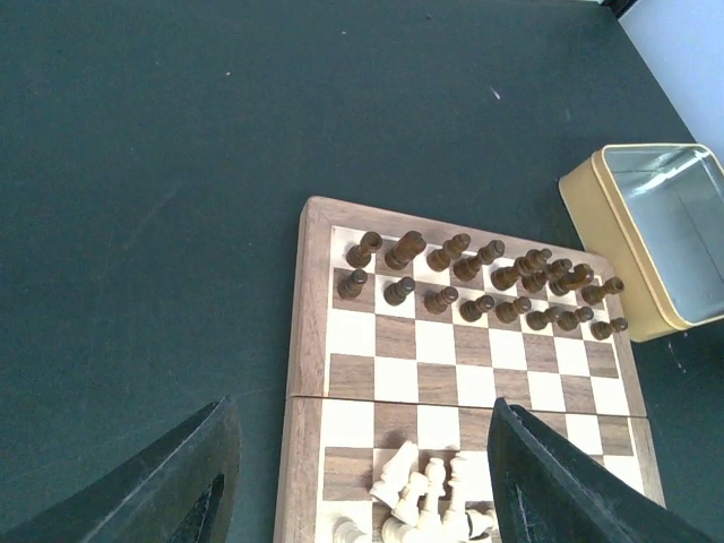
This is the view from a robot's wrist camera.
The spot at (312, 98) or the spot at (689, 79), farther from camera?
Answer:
The spot at (689, 79).
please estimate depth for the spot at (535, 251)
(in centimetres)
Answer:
31.9 cm.
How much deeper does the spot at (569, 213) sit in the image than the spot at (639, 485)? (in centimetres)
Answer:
12.0 cm.
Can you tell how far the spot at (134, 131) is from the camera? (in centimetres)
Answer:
32.2 cm.
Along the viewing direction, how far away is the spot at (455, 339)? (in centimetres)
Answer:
32.1 cm.
